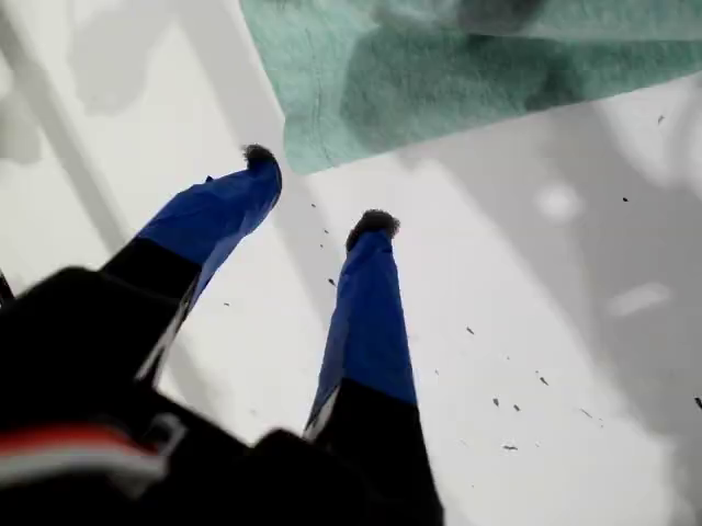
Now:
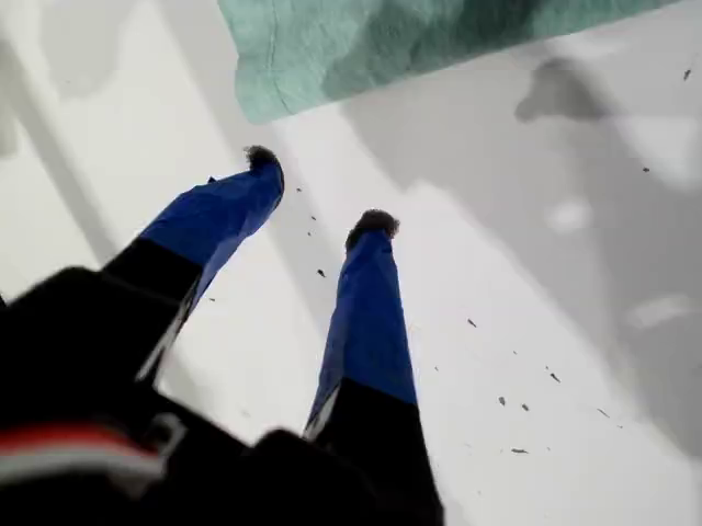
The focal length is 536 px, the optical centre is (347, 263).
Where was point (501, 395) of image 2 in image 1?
[495, 396]
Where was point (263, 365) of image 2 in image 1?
[272, 367]
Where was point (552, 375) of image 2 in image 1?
[541, 379]
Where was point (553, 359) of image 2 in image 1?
[543, 362]
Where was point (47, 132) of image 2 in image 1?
[70, 143]
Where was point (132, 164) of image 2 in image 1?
[153, 177]
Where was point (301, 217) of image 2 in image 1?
[314, 231]
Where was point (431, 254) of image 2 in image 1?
[434, 267]
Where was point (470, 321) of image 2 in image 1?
[468, 329]
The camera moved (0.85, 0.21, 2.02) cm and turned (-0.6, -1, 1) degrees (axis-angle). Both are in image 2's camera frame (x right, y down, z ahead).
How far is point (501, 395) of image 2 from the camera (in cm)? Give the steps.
Match in image 1: (495, 396)
Lens distortion: small
With the camera's turn undone = (495, 396) rotated by (0.6, 1, -1) degrees = (507, 388)
Shift in y = 388 − 395 = -7 px, too small to triangulate
Estimated depth ≈ 21.0 cm
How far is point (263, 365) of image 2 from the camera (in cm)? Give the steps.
Match in image 1: (272, 367)
Lens distortion: small
With the camera's turn undone = (272, 367) rotated by (0.6, 1, -1) degrees = (283, 362)
Shift in x = 283 − 263 = 20 px
Pixels from centre = 283 − 347 = -64 px
Depth = (focal length × move right − pixels from centre × move ahead) ÷ shift = (536 × 0.85 − (-64) × 2.02) ÷ 20 = (455.6 − (-129.28)) ÷ 20 = 584.88 ÷ 20 = 29.2 cm
